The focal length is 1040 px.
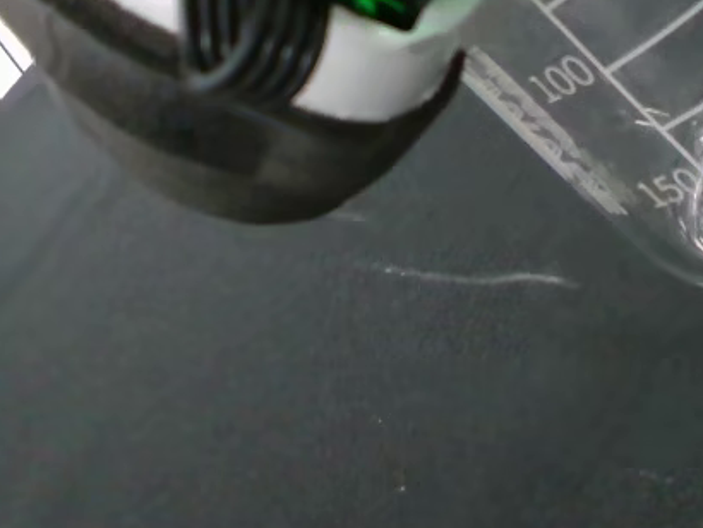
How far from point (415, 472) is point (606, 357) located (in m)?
0.04

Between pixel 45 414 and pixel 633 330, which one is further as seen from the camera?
pixel 45 414

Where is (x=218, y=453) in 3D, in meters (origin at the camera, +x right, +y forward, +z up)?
(-0.030, 0.245, -0.043)

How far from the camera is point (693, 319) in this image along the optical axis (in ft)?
0.58

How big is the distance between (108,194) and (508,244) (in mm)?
244

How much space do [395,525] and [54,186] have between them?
1.116 feet

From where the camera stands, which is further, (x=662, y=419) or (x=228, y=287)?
(x=228, y=287)

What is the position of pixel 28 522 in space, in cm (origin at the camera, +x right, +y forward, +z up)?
(-8.3, 28.2, -6.6)

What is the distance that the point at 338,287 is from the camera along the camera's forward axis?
0.26 meters

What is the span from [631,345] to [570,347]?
0.044 feet

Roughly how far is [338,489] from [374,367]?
30 millimetres

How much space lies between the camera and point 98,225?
41.2cm

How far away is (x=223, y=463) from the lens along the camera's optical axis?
0.24 meters

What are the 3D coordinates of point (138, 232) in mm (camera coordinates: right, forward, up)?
(-76, 380, 12)

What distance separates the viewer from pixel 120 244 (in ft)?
1.25

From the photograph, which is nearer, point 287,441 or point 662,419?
point 662,419

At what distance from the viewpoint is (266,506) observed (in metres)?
0.22

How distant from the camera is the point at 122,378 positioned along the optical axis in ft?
1.00

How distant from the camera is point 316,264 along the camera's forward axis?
0.911ft

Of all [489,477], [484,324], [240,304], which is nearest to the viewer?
[489,477]

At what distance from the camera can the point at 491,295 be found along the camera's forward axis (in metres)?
0.22

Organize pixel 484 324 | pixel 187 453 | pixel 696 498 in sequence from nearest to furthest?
pixel 696 498
pixel 484 324
pixel 187 453

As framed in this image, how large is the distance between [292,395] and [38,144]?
1.200 ft
